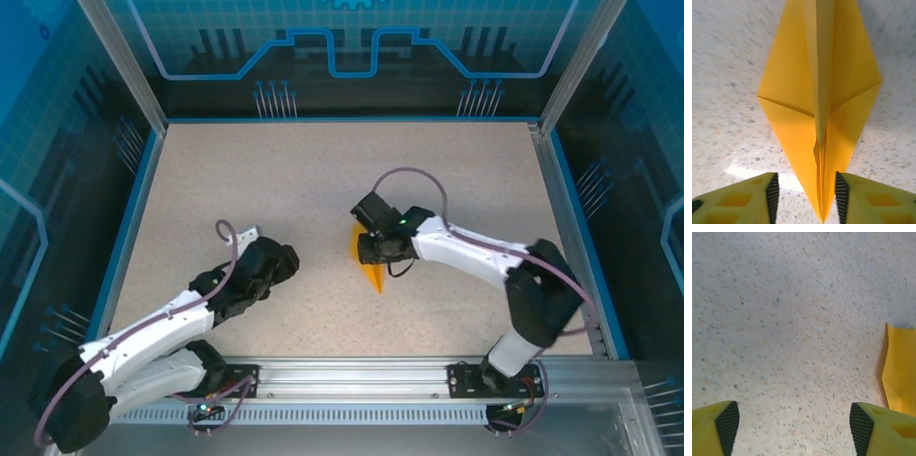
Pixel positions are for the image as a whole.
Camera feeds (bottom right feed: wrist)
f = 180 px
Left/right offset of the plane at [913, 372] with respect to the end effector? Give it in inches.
Maybe 6.4in to the right.
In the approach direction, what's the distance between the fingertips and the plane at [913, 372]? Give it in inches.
Approx. 5.4in.
